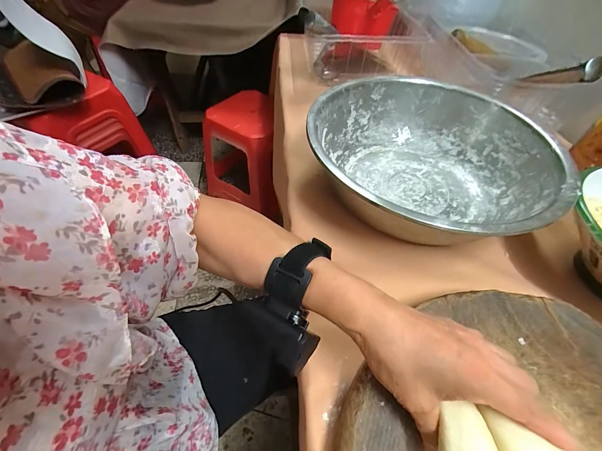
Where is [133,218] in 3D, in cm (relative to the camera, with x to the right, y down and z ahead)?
(-12.3, -0.5, 20.3)

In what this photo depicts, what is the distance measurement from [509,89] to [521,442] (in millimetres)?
546

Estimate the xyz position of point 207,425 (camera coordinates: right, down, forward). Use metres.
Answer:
(-0.108, 0.232, 0.320)

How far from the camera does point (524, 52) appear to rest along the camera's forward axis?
64.5cm

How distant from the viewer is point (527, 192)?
1.262 ft

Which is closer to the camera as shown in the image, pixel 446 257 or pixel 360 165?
pixel 446 257

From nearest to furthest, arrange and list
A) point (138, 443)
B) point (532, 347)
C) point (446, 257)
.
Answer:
point (138, 443) < point (532, 347) < point (446, 257)

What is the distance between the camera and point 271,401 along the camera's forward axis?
0.85m

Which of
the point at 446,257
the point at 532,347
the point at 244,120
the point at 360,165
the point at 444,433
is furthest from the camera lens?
the point at 244,120

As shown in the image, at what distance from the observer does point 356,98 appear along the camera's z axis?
48.0cm

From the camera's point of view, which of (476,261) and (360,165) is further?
(360,165)

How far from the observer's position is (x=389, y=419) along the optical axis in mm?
226

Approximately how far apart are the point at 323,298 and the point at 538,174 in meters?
0.38

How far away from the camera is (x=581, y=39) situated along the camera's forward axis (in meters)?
0.53

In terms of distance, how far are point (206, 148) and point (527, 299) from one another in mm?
1096

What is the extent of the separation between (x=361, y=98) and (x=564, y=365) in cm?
44.4

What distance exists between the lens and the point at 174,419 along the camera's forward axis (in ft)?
0.87

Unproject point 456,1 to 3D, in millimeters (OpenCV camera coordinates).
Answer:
(396, -573, 705)

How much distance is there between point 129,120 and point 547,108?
120.7 cm

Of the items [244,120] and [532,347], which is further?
[244,120]

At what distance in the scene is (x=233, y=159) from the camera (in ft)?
5.35

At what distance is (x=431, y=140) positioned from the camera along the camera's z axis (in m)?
0.53

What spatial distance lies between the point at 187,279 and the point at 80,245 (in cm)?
10.8
